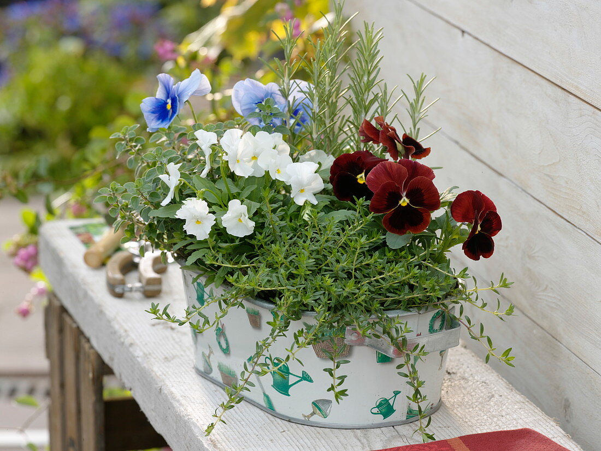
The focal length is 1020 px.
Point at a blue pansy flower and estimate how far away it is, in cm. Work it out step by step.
Pixel: (172, 98)
Edges: (145, 119), (205, 75)
Size in the image = √((205 − 145)² + (119 − 75)²) = 74 px
True size ≈ 7.5 cm
Depth = focal length × true size / size in the image = 1020 × 7.5 / 74 = 103.4 cm
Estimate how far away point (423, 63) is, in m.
1.317
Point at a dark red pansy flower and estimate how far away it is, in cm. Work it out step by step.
Pixel: (403, 195)
Edges: (387, 161), (420, 231)
Size in the image = √((420 − 387)² + (231 − 161)²) = 77 px
True size ≈ 6.9 cm
Depth = focal length × true size / size in the image = 1020 × 6.9 / 77 = 91.4 cm
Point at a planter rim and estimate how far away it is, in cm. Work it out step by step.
Pixel: (310, 313)
Edges: (180, 268), (437, 309)
Size in the image = √((437 − 180)² + (309 − 268)²) = 260 px
True size ≈ 24.0 cm
Depth = focal length × true size / size in the image = 1020 × 24.0 / 260 = 94.2 cm
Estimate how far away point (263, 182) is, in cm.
97.8
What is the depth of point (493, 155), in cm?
115.5
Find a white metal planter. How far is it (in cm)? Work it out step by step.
Pixel: (312, 378)
Edges: (194, 342), (439, 385)
Size in the image = √((439 − 194)² + (385 − 342)²) = 249 px
True size ≈ 23.7 cm
Depth = focal length × true size / size in the image = 1020 × 23.7 / 249 = 97.1 cm
